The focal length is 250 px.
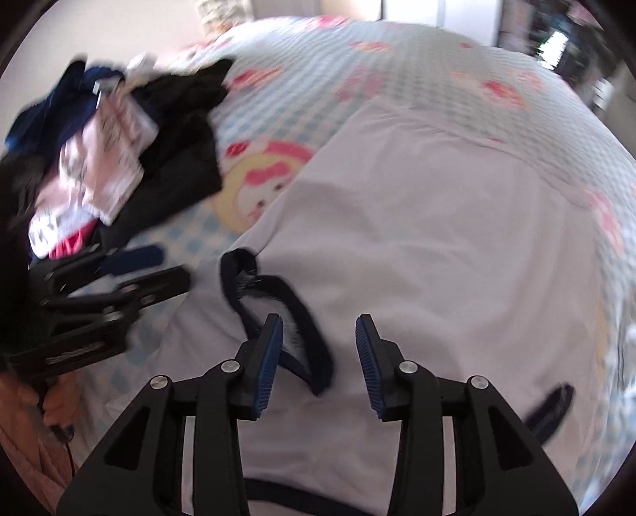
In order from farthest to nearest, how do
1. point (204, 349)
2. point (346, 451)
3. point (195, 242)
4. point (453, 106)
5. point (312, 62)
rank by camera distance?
1. point (312, 62)
2. point (453, 106)
3. point (195, 242)
4. point (204, 349)
5. point (346, 451)

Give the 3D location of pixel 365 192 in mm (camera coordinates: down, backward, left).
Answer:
(-62, -210, -45)

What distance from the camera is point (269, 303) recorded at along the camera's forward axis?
158mm

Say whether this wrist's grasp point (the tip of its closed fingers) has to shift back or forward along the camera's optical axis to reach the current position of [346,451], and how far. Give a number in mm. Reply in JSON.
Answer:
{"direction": "back", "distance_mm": 24}

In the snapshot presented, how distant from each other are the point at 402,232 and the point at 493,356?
0.393 feet

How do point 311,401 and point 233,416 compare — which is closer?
point 233,416

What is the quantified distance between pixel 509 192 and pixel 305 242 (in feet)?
0.80

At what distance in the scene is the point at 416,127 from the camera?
0.27 m

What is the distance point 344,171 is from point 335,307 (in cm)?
13.6

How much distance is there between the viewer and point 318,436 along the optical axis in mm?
109

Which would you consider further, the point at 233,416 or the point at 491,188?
the point at 491,188

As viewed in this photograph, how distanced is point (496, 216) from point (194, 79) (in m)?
0.41

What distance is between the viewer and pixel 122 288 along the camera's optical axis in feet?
0.32

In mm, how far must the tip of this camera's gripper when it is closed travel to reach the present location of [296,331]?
22

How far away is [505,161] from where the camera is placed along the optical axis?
0.782 feet

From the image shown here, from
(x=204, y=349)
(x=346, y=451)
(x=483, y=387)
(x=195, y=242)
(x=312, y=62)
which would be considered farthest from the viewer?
(x=312, y=62)

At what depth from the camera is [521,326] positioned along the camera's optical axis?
13.5 centimetres

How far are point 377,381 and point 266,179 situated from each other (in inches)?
8.35

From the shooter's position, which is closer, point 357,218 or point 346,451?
point 346,451

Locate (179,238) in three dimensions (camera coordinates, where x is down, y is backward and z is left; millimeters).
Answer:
(-21, -199, 123)

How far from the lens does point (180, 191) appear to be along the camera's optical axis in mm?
218

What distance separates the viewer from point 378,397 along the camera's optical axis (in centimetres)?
7.0

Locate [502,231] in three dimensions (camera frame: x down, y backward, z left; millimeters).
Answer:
(-28, -183, -178)

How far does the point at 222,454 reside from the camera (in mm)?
42

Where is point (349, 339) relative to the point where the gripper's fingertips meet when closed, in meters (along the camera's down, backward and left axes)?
(0.012, -0.016, -0.020)

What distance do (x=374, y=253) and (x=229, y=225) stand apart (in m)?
0.13

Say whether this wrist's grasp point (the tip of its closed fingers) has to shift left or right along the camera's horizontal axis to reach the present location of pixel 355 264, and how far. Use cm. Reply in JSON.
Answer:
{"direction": "right", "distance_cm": 2.8}
